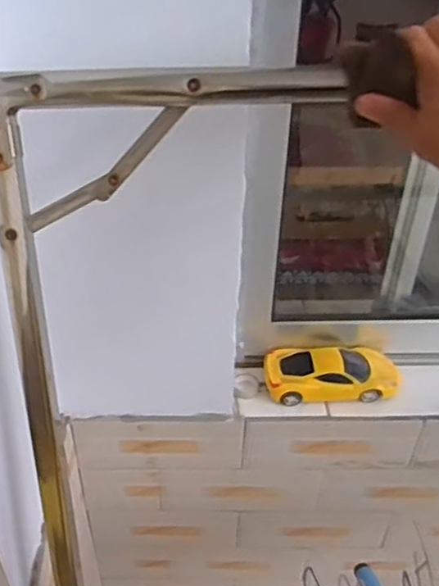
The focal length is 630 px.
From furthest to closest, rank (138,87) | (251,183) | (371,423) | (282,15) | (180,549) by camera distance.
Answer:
(180,549), (371,423), (251,183), (282,15), (138,87)

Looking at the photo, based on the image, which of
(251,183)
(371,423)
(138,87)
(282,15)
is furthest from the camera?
(371,423)

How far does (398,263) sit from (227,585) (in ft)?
2.363

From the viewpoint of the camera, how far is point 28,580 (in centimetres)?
69.2

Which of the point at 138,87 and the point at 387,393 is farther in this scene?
the point at 387,393

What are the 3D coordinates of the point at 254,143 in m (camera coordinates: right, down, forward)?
(0.039, -0.173, 0.772)

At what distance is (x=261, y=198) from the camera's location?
2.715 feet

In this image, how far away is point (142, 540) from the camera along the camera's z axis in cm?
110.5

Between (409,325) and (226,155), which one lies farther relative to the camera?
(409,325)

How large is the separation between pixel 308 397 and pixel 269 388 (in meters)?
0.057

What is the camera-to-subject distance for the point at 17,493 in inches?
26.21

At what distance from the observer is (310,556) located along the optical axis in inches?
44.51

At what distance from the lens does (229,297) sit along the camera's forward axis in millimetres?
820

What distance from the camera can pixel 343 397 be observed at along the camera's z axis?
94.7cm

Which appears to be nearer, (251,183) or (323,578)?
(251,183)

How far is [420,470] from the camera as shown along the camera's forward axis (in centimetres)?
102.1

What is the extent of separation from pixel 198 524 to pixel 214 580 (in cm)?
21.2

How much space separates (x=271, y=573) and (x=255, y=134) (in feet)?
2.730

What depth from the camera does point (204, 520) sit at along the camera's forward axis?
1071 mm

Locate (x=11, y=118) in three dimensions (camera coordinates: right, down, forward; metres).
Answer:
(-0.172, -0.143, 0.527)

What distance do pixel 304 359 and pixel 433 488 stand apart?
1.050ft

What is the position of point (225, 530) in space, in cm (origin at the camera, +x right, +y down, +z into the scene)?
(1.1, 42.0, 109.4)

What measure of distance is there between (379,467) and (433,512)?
0.161m
